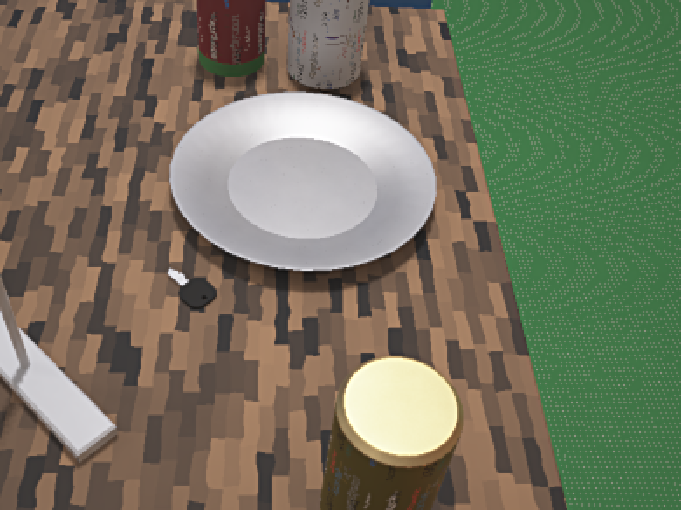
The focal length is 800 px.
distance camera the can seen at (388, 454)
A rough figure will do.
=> about 389 mm
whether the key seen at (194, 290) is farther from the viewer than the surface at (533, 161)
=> no
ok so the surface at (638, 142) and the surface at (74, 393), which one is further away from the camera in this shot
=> the surface at (638, 142)
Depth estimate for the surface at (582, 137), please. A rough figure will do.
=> about 2294 mm
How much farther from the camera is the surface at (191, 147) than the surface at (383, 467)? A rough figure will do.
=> about 299 mm
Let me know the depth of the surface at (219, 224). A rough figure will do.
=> about 635 mm
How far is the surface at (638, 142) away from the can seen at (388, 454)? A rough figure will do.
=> about 2118 mm
